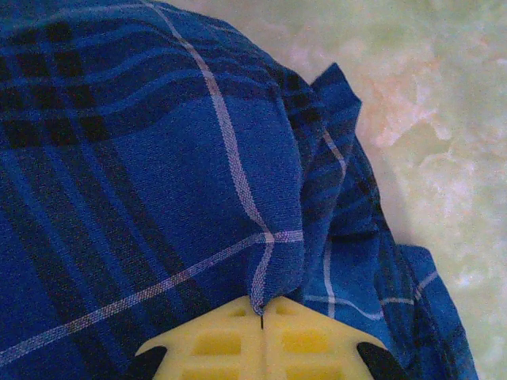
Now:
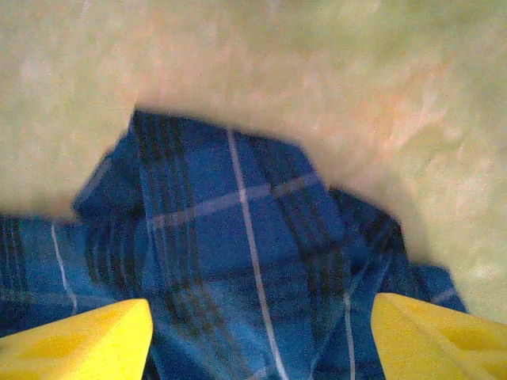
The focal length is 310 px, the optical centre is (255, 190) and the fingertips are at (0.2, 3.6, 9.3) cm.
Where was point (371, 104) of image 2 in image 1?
[366, 92]
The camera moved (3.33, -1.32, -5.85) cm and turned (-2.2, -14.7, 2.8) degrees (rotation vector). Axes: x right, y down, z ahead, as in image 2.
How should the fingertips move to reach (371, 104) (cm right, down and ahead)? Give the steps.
Match in image 1: (366, 92)
Lens distortion: small
Without the rotation = (366, 92) rotated by (2.2, 14.7, -2.8) degrees = (463, 56)
Disparity in x = 463 - 371 = 92 px
Pixels from centre = 463 - 255 = 208 px
Depth = (focal length * move right - pixels from centre * move ahead) / disparity = (310 * 3.33 - 208 * (-5.85)) / 92 = (1032.3 - (-1216.8)) / 92 = 2249.1 / 92 = 24.4 cm
Right of the camera: about 9.3 cm
Down from the camera: about -6.9 cm
Offset = (right, down, depth) - fingertips = (9.3, -6.9, 24.4) - (0.2, 3.6, 9.3) = (9.1, -10.5, 15.1) cm
Between the fingers? no
